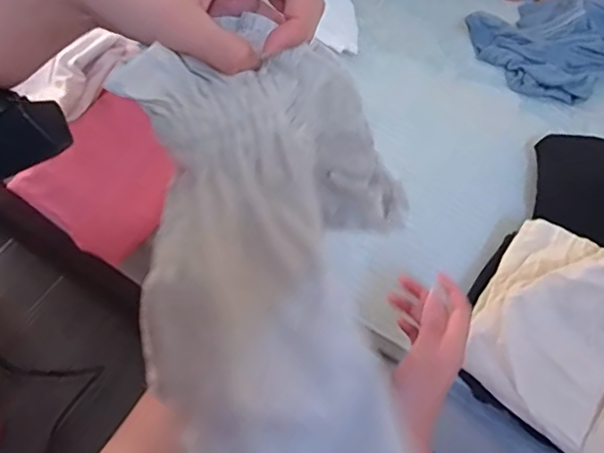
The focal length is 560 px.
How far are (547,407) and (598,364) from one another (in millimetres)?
60

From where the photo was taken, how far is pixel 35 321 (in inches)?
45.80

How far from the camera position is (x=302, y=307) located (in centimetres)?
29.6

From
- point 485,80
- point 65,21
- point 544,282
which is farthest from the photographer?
point 485,80

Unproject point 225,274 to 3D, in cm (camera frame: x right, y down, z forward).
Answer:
(-3.8, 2.2, 28.7)

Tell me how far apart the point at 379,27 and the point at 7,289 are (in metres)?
0.900

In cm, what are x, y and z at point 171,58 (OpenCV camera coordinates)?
(-6.1, -8.0, 25.7)

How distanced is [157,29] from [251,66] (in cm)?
4.9

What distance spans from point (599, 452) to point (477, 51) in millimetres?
536

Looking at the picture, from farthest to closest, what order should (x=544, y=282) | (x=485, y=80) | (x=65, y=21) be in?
(x=485, y=80), (x=544, y=282), (x=65, y=21)

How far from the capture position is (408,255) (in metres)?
0.644

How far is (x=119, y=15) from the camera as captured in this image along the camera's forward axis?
0.249 m

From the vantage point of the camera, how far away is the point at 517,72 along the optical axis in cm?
76.1

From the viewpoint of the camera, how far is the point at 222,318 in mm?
297

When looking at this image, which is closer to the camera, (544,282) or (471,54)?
(544,282)

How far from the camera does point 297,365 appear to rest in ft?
1.020

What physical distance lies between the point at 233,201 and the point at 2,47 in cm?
13.8

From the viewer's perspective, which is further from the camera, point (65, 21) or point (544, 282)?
point (544, 282)

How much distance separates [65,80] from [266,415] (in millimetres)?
496

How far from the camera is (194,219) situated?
27.7 centimetres

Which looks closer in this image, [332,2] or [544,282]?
[544,282]

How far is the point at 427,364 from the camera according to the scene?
1.437 ft

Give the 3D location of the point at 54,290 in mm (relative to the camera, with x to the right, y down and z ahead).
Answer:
(-500, 121, 1180)
